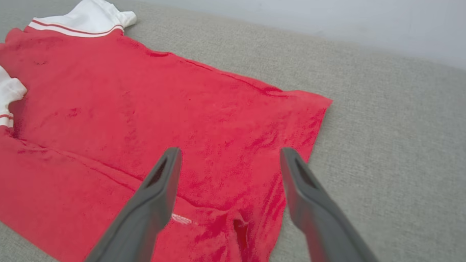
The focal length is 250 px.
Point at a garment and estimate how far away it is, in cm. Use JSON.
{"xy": [131, 112], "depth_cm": 26.7}
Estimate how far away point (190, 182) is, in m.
0.220
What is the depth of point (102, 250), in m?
0.063
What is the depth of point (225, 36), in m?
0.352
